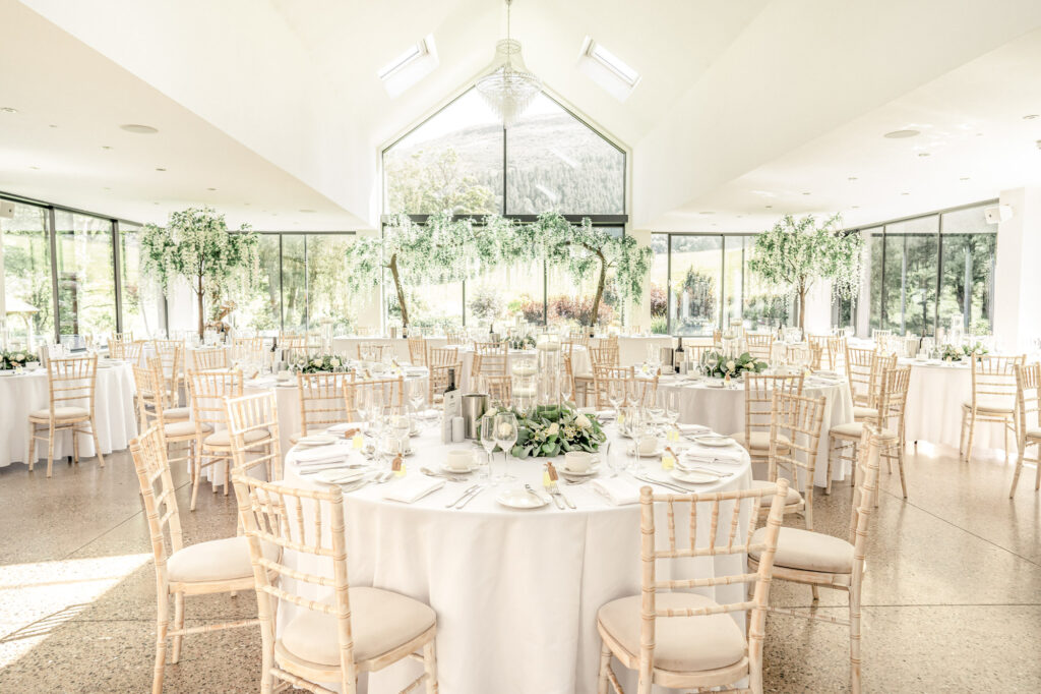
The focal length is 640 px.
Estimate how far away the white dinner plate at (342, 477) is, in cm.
269.9
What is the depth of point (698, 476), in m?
2.729
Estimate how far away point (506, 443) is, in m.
2.771
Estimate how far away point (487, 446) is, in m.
2.656
